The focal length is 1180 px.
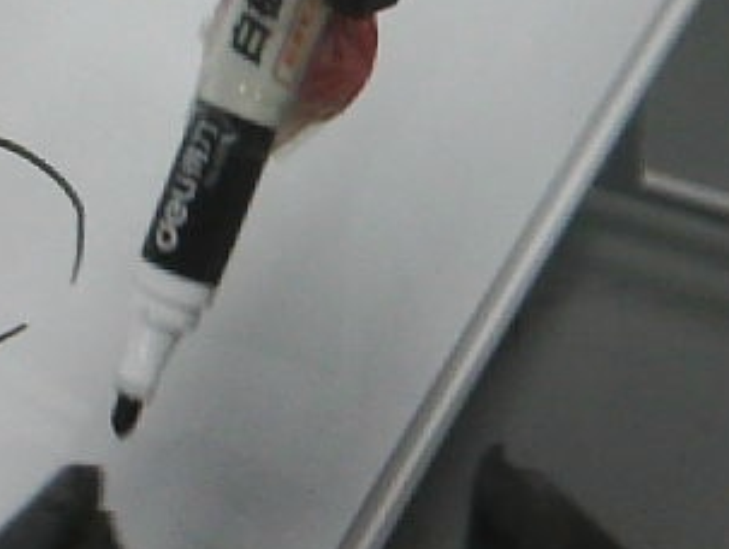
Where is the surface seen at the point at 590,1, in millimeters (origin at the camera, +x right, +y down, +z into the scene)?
(98, -119, 523)

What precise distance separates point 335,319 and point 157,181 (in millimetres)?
89

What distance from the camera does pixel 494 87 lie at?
1.599 ft

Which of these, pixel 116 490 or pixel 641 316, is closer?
pixel 116 490

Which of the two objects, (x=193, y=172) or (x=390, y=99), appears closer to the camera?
(x=193, y=172)

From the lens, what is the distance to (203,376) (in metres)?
0.401

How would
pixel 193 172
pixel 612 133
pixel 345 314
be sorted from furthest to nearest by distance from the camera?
pixel 612 133 > pixel 345 314 > pixel 193 172

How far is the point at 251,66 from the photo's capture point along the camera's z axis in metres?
0.188

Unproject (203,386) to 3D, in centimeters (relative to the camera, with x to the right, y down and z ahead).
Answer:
(-5.5, 3.8, 40.1)

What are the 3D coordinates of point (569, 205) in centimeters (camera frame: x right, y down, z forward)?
(8.7, -2.9, 51.1)

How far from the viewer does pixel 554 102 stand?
20.09 inches

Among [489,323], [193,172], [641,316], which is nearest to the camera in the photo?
[193,172]

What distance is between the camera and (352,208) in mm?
441

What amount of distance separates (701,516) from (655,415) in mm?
126

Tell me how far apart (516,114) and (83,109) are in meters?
0.197

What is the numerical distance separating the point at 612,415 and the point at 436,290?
856 mm

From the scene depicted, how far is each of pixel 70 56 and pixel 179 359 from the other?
105 millimetres

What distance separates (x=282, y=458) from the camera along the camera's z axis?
424 mm

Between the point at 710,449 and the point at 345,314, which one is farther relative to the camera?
the point at 710,449

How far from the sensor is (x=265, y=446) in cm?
41.9

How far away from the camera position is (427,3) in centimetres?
46.3

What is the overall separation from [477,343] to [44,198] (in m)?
0.192

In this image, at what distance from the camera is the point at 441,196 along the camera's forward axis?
46.9 centimetres
